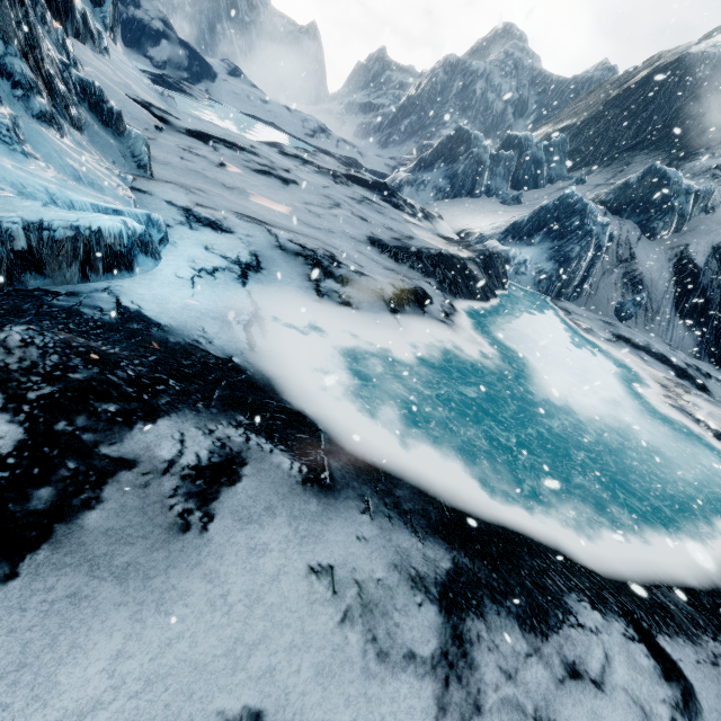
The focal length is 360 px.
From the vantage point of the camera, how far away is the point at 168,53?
135 ft

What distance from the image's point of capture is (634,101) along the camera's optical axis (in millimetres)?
37656

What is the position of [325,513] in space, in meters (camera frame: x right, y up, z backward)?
(-0.32, -1.39, -3.28)

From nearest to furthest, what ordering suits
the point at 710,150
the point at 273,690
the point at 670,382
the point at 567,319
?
1. the point at 273,690
2. the point at 670,382
3. the point at 567,319
4. the point at 710,150

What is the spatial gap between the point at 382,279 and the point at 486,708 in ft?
28.6

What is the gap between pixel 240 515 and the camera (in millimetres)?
2852

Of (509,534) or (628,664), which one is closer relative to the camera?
(628,664)

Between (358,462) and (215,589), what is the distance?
6.91 ft

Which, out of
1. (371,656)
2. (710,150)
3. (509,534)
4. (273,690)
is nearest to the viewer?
(273,690)

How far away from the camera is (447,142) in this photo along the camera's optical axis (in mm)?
33656

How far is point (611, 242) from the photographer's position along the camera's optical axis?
25.5 meters

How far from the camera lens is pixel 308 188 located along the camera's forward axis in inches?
664

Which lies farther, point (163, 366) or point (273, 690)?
point (163, 366)

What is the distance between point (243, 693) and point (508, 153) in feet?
139

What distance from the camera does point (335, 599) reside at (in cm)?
268

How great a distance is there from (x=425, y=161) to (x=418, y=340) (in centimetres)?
3157

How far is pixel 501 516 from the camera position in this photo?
15.5ft

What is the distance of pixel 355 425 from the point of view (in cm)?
509

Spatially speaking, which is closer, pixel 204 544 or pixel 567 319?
pixel 204 544

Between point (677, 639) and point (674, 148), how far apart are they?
47.8 meters

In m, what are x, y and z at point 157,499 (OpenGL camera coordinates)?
(-1.47, -1.01, -2.61)

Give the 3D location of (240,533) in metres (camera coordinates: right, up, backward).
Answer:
(-0.92, -1.32, -2.75)

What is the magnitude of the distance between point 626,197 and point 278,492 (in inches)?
1357
